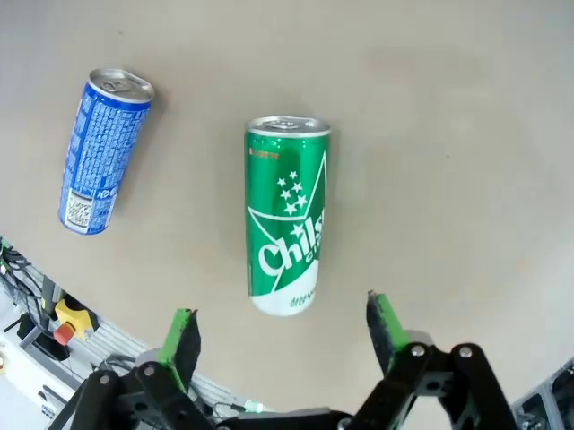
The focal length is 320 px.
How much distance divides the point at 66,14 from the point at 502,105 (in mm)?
353

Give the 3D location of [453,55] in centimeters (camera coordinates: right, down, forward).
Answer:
(10.6, -10.5, 16.5)

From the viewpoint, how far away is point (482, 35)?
6.01 inches

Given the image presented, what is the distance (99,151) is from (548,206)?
33.6 cm

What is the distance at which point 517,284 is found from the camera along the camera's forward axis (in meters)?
0.226

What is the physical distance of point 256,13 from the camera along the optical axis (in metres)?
0.178

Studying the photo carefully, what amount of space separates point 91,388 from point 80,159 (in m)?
0.166

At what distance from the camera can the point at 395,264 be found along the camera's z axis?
0.792 feet

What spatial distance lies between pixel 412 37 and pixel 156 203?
0.233 metres

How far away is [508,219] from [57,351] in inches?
57.36

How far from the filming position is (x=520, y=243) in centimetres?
20.9

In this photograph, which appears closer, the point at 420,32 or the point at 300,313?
the point at 420,32

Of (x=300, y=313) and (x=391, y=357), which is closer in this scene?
(x=391, y=357)

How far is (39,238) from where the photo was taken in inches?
12.91

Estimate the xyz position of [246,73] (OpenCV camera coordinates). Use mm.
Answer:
(-26, -99, 198)

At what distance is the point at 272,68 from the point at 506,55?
158 mm

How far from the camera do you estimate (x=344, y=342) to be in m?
0.292

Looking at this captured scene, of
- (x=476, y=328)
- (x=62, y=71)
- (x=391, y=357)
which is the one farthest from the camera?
(x=476, y=328)

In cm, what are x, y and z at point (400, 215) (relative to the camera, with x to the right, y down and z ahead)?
(8.4, -0.5, 22.3)

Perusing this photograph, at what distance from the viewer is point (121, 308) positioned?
0.345 meters

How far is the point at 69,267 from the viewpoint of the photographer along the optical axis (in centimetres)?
33.5

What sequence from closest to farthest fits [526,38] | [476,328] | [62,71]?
[526,38]
[62,71]
[476,328]

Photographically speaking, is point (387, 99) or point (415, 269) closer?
point (387, 99)
